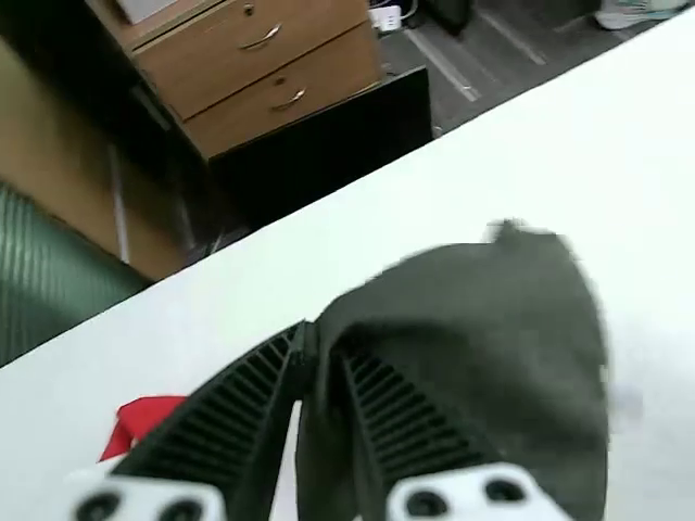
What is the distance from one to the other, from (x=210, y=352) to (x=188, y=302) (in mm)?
65

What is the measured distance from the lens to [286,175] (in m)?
1.241

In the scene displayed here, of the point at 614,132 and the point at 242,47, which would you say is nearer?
the point at 614,132

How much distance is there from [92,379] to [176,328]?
0.094 meters

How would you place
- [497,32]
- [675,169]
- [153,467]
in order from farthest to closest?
[497,32], [675,169], [153,467]

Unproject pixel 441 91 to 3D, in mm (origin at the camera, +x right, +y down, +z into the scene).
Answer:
(313, -560, 1629)

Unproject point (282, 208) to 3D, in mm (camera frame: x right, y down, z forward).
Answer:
(-173, -140, 1326)

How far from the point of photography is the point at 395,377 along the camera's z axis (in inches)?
4.13

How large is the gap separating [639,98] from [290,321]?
0.387 metres

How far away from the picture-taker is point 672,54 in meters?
0.477

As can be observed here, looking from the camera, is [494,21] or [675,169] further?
[494,21]

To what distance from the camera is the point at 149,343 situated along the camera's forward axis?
481 mm

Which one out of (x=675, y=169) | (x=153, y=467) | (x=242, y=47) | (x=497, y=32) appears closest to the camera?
(x=153, y=467)

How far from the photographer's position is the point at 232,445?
0.287 ft

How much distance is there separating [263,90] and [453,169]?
1.206m

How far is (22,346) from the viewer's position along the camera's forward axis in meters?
0.878

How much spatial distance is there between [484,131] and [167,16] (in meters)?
1.152

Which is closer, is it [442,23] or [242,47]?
[242,47]

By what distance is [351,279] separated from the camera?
451mm

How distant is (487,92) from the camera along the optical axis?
1.564 meters

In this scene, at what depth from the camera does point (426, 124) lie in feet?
3.910

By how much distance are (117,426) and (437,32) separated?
1.754m

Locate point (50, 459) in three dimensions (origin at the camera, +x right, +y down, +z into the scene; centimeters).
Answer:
(-27.0, 18.2, 44.7)
